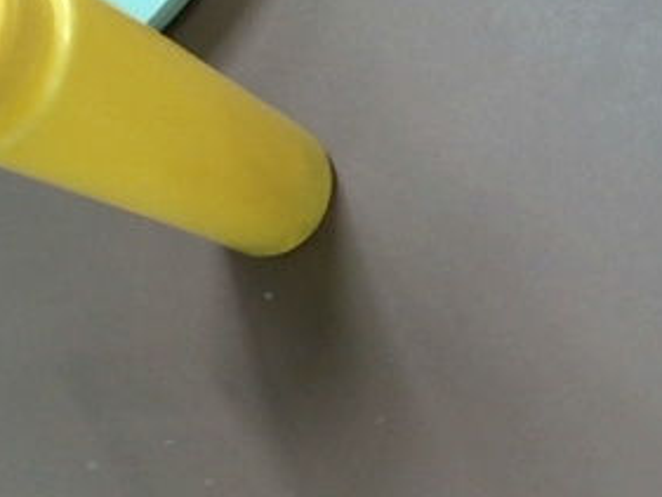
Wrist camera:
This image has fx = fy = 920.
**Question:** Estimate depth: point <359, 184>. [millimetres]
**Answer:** 303 millimeters.

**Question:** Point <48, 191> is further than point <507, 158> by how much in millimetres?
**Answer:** 86 millimeters.

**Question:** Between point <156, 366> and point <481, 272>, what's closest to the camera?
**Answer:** Point <481, 272>.

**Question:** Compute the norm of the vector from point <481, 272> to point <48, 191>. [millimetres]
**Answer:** 184 millimeters.

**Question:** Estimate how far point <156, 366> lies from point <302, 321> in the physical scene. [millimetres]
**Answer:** 60 millimeters.

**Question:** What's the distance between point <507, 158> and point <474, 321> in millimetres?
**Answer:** 51 millimeters.

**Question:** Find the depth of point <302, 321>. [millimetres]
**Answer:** 302 millimeters.

